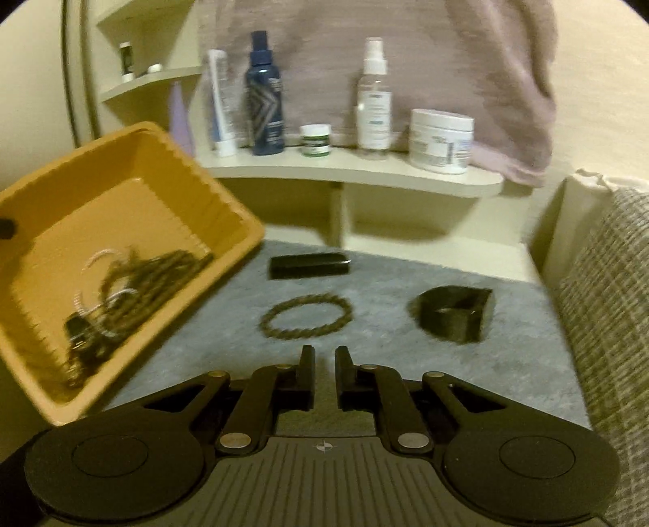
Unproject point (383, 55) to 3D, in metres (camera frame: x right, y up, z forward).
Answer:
(0.058, 0.217, 0.227)

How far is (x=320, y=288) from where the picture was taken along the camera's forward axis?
27.6 centimetres

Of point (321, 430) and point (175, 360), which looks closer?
point (321, 430)

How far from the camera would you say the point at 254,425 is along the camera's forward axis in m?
0.060

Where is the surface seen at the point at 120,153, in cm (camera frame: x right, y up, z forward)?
(-22.9, 14.3, 26.3)

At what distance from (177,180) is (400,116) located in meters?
0.256

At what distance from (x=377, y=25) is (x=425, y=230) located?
0.259m

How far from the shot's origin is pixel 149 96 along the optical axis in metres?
0.353

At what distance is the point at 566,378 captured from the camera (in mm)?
171

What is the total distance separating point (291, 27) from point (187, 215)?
0.251 meters

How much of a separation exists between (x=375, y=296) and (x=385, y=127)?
16.6 cm

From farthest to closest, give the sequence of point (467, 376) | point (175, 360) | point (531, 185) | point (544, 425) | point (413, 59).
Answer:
1. point (531, 185)
2. point (413, 59)
3. point (175, 360)
4. point (467, 376)
5. point (544, 425)

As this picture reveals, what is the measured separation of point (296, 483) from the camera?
0.044m

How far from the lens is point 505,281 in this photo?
270mm

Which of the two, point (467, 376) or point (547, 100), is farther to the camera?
point (547, 100)

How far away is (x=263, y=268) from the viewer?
1.003 ft

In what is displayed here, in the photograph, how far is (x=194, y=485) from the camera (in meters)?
0.040

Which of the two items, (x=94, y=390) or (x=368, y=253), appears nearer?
(x=94, y=390)

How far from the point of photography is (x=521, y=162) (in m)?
0.265

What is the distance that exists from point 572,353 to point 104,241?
0.459 metres

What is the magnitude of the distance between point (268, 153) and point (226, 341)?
8.55 inches

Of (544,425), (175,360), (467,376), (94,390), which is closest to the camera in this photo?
(544,425)

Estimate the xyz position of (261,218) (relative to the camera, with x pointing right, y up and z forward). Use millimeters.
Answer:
(-87, 87, 416)
